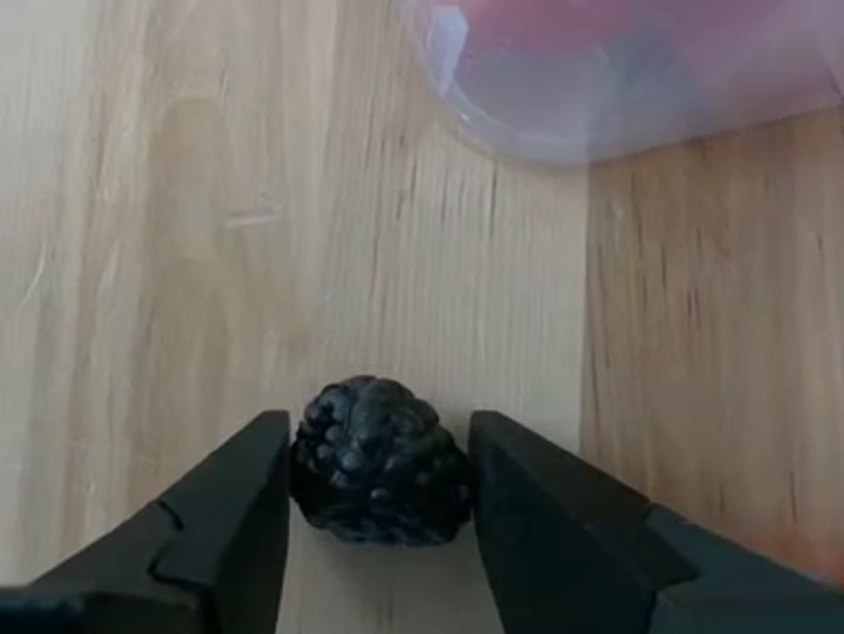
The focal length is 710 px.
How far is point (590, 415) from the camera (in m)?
0.111
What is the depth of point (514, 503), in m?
0.087
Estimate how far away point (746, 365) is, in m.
0.111
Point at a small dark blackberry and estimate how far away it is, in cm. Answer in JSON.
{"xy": [382, 472], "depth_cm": 9.5}
